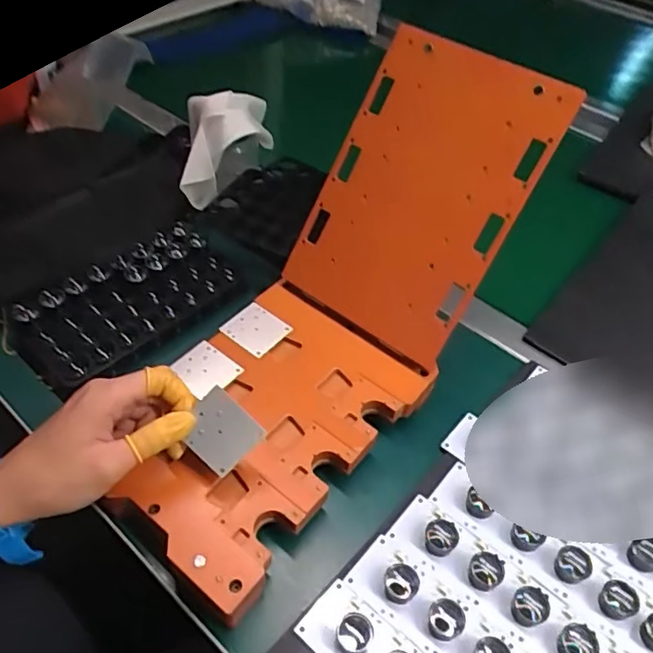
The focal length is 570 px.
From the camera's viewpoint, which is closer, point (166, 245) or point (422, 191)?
point (422, 191)

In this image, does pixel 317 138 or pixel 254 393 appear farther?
pixel 317 138

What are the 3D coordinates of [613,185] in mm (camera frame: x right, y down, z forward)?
(381, -188, 761)

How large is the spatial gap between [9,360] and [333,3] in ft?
2.62

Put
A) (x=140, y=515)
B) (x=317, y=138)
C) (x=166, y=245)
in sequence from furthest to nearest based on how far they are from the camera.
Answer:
(x=317, y=138)
(x=166, y=245)
(x=140, y=515)

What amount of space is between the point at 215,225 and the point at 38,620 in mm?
432

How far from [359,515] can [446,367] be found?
6.38 inches

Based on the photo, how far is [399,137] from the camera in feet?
1.59

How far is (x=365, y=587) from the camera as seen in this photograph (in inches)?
15.27

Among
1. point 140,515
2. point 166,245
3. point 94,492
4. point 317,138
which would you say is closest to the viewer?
point 94,492

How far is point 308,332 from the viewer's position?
1.635 ft

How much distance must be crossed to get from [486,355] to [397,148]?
20.6 centimetres

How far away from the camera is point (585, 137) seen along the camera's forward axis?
0.79 metres

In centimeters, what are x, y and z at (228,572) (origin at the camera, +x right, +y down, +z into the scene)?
(-6.2, 15.6, 36.3)

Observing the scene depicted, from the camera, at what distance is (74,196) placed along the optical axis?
1.989ft

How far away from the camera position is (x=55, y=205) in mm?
605

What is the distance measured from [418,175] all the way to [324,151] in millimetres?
817

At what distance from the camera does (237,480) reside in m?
0.41

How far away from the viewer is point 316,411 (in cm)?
44.5

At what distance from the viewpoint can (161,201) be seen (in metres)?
0.61

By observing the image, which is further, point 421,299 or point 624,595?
point 421,299

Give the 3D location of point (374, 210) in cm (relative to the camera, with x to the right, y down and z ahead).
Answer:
(4.0, -9.9, 48.7)

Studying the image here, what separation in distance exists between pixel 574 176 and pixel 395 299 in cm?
43.6
